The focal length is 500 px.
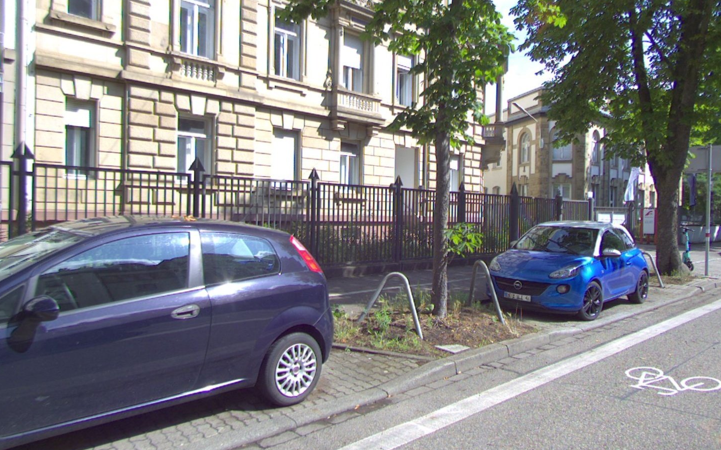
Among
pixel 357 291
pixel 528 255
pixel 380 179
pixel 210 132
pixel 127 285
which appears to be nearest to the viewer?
pixel 127 285

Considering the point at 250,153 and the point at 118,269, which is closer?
the point at 118,269

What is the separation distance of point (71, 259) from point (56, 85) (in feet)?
36.6

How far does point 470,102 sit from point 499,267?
3.60m

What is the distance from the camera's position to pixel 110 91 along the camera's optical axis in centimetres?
1286

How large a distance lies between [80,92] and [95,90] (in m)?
0.37

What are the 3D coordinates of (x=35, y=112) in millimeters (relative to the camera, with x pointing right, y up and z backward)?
(-7895, 2630, -11745)

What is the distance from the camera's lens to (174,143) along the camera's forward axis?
15.9 meters

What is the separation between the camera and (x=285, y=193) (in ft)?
54.2

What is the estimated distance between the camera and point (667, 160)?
39.9 ft

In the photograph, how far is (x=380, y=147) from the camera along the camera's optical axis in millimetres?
19687

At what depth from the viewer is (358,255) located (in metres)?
11.5

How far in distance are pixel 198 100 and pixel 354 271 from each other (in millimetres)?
7311

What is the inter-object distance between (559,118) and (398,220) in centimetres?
562

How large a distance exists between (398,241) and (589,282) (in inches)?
198

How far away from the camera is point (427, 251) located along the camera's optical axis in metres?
13.2

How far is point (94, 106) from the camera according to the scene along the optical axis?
12.8 m

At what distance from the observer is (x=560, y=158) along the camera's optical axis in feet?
107

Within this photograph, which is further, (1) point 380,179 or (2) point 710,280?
(1) point 380,179

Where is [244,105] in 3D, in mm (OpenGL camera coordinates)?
(-3623, 3606, -15348)

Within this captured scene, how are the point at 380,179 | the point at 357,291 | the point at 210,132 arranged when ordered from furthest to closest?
the point at 380,179
the point at 210,132
the point at 357,291

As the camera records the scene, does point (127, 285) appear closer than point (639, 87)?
Yes

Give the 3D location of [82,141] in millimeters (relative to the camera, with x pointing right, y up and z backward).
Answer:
(-7408, 2152, -12916)
